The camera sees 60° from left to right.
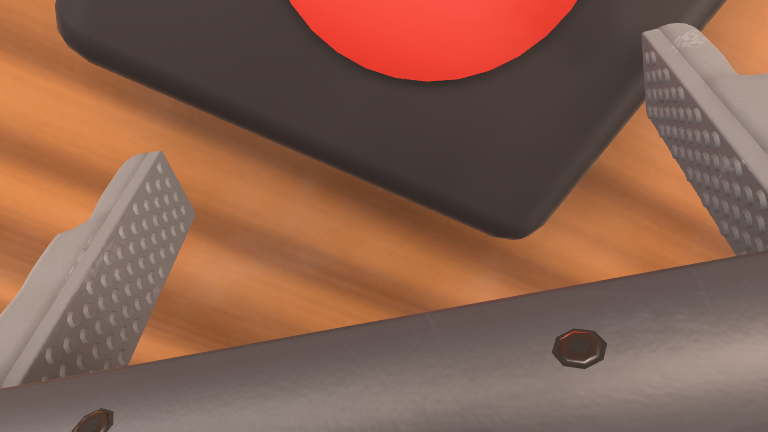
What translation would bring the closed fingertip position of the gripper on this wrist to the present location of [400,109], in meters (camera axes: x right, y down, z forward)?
(0.001, -0.006, 0.007)

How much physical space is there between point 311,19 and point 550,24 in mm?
52

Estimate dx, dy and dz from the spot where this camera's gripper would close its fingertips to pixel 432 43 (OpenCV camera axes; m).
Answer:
(0.008, -0.017, -0.012)

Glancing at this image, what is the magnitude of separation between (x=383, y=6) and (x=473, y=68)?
0.086 ft

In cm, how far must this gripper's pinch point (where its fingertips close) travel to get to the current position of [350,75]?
1.7

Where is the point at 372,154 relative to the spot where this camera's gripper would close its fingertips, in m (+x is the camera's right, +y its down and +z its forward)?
(-0.006, 0.004, 0.014)

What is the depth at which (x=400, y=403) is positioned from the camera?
6.1 centimetres

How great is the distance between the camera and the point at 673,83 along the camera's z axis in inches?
4.85

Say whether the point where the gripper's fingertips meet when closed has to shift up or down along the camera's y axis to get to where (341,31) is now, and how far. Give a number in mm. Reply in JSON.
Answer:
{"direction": "up", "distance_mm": 20}

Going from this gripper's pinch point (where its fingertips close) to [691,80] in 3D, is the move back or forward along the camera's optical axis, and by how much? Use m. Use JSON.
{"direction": "back", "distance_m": 0.037}

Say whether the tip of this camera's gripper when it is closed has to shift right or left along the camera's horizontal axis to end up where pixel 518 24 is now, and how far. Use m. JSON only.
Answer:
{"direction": "right", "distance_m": 0.026}

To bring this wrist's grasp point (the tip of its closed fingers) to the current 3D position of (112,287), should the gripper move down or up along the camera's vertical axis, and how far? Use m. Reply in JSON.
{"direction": "down", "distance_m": 0.034}

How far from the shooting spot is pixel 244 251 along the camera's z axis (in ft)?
0.831

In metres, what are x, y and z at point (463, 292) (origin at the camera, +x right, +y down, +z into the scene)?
(0.032, 0.030, 0.263)

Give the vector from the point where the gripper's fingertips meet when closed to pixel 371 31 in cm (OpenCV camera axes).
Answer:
(-0.6, -2.0, -1.3)

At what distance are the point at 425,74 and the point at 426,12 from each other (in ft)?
0.057

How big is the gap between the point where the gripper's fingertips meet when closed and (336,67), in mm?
21

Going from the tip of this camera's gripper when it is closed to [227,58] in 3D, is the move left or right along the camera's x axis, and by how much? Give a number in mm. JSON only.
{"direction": "left", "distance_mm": 39}

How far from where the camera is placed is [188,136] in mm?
224

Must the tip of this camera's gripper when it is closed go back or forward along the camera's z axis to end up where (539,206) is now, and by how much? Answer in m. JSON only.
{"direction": "forward", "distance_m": 0.024}
